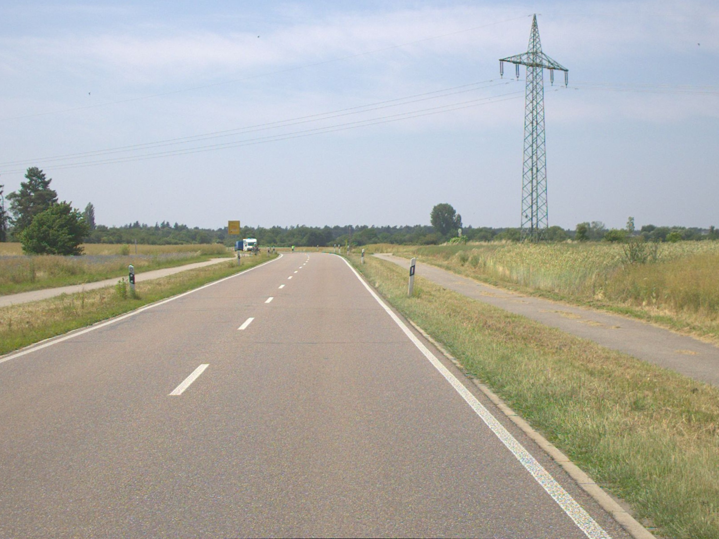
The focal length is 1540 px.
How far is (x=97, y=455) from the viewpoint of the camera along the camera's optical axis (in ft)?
35.5

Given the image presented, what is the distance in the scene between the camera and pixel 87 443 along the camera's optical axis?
11431 millimetres

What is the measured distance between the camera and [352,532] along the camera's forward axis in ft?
26.5

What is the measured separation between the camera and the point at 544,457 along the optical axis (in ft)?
36.1

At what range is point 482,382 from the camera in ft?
55.4

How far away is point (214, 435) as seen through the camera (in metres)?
12.0

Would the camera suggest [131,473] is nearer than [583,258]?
Yes

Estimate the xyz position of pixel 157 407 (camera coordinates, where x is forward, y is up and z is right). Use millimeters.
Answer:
(14061, -1250, -1852)

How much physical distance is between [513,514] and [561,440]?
11.3 ft

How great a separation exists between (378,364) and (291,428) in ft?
21.8

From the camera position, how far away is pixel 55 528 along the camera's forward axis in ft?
26.6

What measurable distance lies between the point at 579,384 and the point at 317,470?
232 inches

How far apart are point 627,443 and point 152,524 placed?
4.13 meters

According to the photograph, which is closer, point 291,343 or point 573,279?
point 291,343

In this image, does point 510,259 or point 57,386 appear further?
point 510,259

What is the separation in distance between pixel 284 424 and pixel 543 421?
2.27 m

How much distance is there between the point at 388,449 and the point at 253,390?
4795 millimetres

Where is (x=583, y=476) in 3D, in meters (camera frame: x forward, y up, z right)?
(10.26, -1.37, 1.49)

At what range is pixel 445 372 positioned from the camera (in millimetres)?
18063

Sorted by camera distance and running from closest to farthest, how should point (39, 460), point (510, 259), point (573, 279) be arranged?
point (39, 460) < point (573, 279) < point (510, 259)

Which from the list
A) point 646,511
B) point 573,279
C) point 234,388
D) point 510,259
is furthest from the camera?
point 510,259

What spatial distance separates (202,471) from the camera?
10.2 meters

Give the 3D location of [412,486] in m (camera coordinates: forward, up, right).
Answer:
(9.61, -1.35, 0.33)
